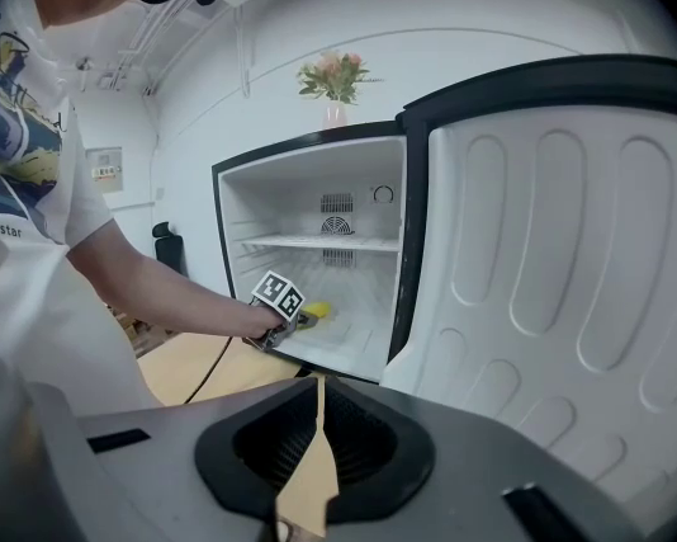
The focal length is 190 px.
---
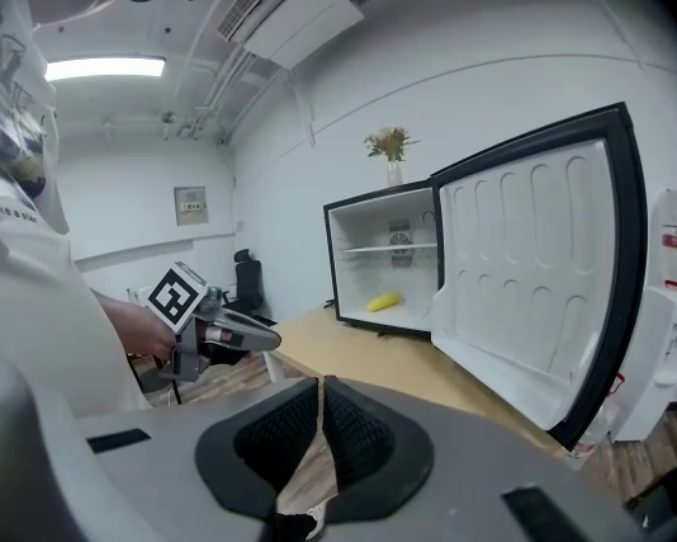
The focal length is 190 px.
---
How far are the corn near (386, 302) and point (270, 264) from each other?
roughly 191 cm
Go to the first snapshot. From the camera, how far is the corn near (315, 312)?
roughly 51 cm
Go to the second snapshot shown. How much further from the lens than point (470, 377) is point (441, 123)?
roughly 58 cm
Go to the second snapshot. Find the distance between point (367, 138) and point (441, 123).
roughly 65 cm
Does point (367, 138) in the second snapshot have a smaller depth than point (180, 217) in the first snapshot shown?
yes
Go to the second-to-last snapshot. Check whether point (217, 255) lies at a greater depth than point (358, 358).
yes
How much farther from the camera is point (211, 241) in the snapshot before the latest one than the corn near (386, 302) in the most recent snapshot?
81 cm
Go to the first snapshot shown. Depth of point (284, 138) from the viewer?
roughly 102 cm
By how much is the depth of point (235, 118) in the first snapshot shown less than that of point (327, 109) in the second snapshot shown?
32 cm
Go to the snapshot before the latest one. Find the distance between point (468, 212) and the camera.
roughly 15 cm
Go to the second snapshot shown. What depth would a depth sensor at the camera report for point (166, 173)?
roughly 185 cm
